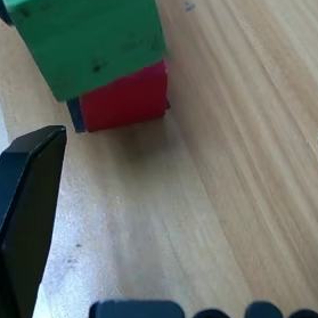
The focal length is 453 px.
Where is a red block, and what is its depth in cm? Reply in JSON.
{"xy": [124, 96], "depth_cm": 19.9}
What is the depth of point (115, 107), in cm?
20.5
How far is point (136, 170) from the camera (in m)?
0.209
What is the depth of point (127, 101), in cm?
20.2
